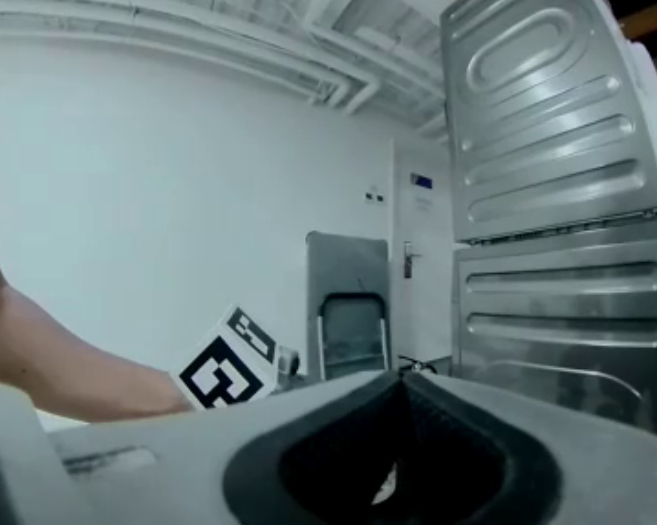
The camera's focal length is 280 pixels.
Q: What depth does the camera see the spot at pixel 473,46 at? A rough figure will do.
A: 57 cm
Q: How far is the spot at pixel 531,253 from the spot at pixel 456,30? A rough figure will do.
A: 73 cm
Q: If you measured straight from the spot at pixel 297,132 to the spot at pixel 344,258 with a ruler, what would you get? A rough figure will do.
A: 104 cm
Q: Does the spot at pixel 301,231 fall at a range of less than 100 cm from the camera?
A: no
Q: I'd like the distance from the camera to the spot at pixel 456,30. A rough figure will do.
A: 62 cm
Q: Report the depth value at the spot at pixel 531,253. A rough figure will do.
A: 45 cm
Q: Which is further off, the spot at pixel 297,132 or the spot at pixel 595,28?
A: the spot at pixel 297,132
